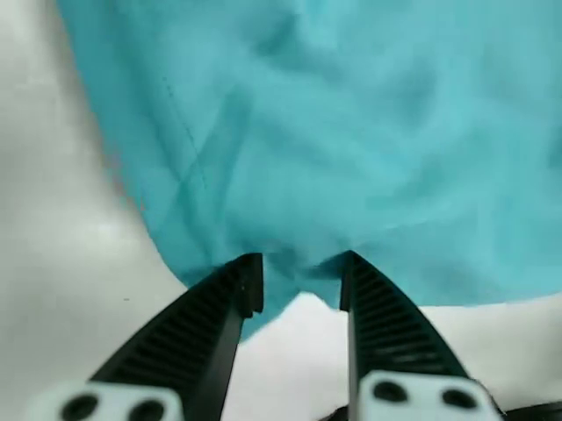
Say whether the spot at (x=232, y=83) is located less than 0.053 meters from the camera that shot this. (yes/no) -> no
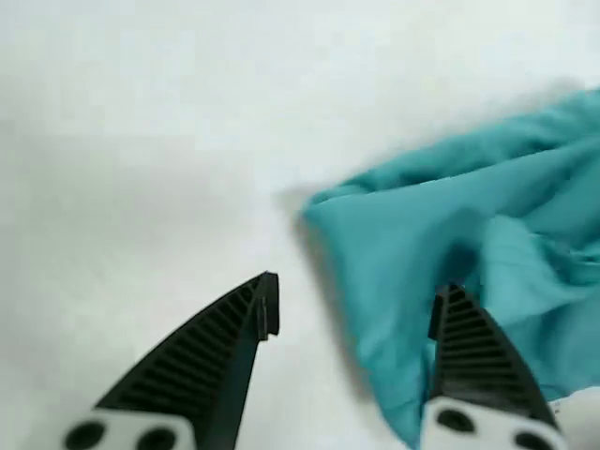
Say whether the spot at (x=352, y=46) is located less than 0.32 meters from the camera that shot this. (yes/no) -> yes
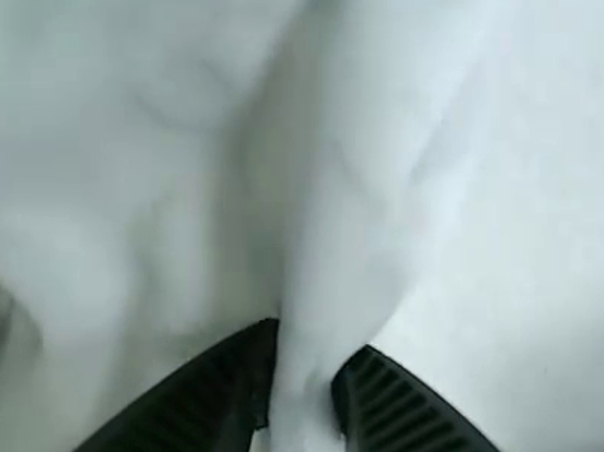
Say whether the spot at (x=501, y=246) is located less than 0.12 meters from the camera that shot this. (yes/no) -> no
